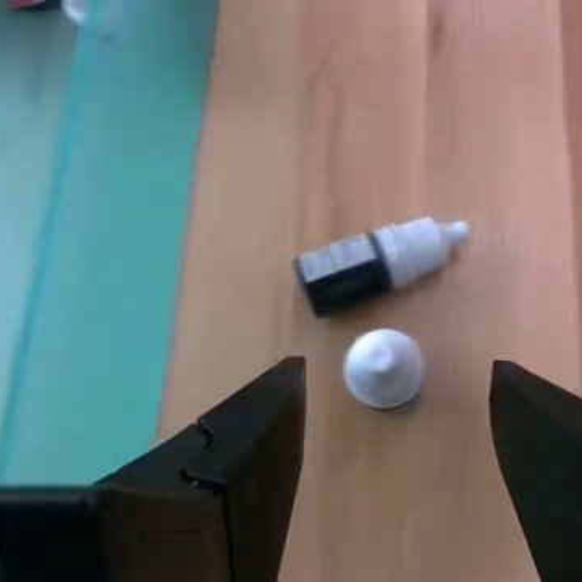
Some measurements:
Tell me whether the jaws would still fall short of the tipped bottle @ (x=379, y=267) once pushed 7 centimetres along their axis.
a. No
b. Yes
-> a
